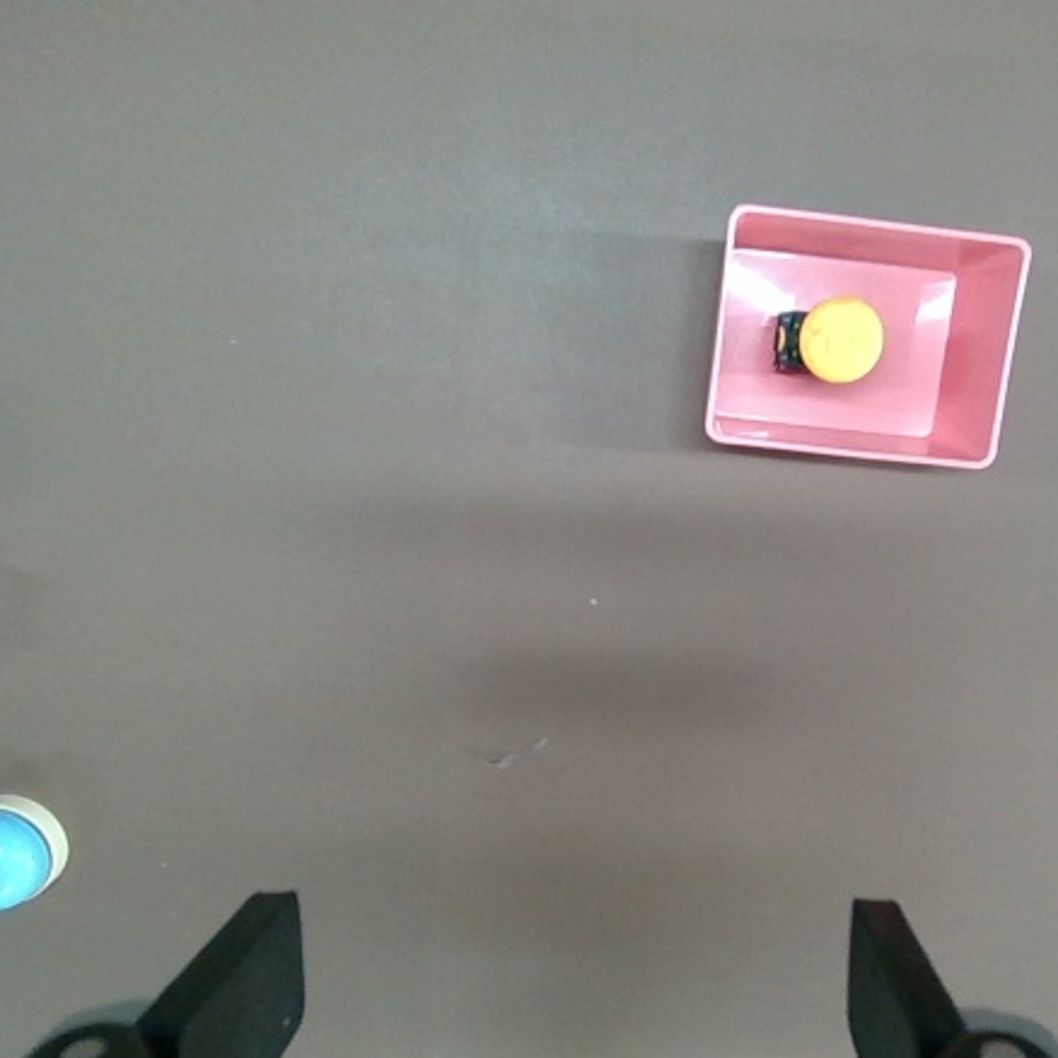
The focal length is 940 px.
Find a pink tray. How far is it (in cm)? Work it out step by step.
Location: (943, 288)
Edges: (719, 322), (1009, 357)
Size in pixels = √((1009 - 719)² + (357 - 322)²) = 292 px
Physical size ≈ 14.9 cm
Distance = focal length · physical size / size in pixels = 940 · 14.9 / 292 = 48.0 cm
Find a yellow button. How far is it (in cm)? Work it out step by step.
Location: (841, 332)
Edges: (841, 298), (841, 382)
Size in pixels = 382 - 298 = 84 px
Physical size ≈ 3.8 cm
Distance = focal length · physical size / size in pixels = 940 · 3.8 / 84 = 42.5 cm
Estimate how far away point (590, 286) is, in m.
0.50
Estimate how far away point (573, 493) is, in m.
0.52
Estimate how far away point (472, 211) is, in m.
0.49
